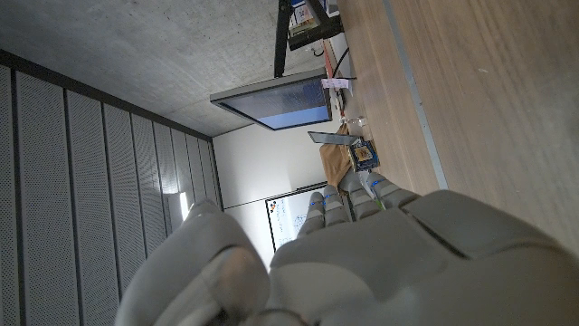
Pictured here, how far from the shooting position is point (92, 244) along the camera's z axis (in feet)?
3.844

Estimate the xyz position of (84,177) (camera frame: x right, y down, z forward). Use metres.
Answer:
(-1.239, 0.027, 1.206)

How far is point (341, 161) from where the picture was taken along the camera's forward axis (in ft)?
5.713

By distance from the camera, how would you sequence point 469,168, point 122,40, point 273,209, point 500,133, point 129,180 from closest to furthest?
point 500,133, point 469,168, point 122,40, point 129,180, point 273,209

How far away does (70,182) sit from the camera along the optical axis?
3.726 feet

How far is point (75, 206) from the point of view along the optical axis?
3.732 ft

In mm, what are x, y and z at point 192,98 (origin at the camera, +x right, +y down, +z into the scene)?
(-850, -595, 1735)

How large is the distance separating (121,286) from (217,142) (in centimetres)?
164.5

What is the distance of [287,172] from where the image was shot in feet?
7.650

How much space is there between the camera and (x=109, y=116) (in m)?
1.431

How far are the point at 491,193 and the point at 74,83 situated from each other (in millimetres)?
1971

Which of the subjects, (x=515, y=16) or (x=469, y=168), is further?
(x=469, y=168)

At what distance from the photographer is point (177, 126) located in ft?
6.732

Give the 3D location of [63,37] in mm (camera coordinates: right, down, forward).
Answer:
(-1151, -632, 1019)

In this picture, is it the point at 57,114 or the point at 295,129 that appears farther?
the point at 295,129

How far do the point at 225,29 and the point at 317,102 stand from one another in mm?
818

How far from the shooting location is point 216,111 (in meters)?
2.049

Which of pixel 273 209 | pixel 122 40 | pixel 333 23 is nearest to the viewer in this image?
pixel 333 23

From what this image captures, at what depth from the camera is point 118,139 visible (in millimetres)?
1449

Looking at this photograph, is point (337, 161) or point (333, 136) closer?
point (333, 136)

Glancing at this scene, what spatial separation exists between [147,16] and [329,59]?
96.1 cm

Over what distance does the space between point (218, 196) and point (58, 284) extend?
147.1 cm

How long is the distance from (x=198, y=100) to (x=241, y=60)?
1.967ft
